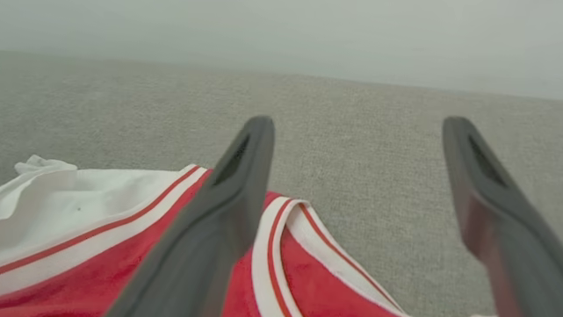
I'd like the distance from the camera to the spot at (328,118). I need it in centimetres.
39 centimetres

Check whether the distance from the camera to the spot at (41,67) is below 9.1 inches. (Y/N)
N

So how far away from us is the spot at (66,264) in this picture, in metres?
0.26 metres

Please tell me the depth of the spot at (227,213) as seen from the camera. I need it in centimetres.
8 centimetres

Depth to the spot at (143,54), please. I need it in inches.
29 inches

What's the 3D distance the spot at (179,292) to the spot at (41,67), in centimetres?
56 centimetres

